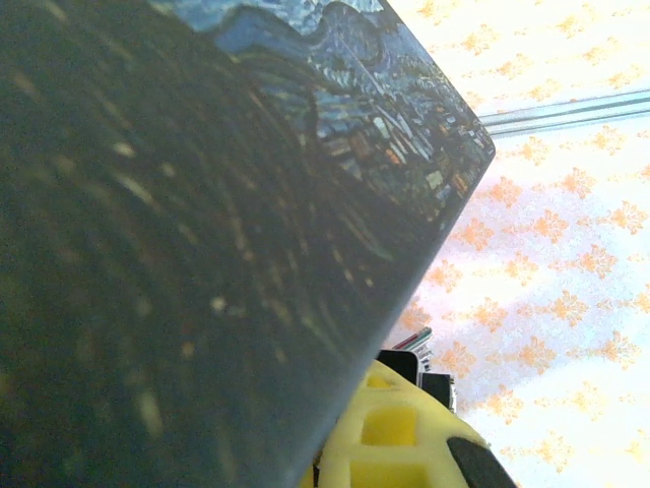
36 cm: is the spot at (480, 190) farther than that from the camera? Yes.
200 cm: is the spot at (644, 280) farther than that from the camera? No.
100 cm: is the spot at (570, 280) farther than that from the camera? No.
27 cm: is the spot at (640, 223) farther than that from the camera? Yes.
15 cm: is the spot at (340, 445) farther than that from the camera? No.
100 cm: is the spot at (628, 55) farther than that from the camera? No.
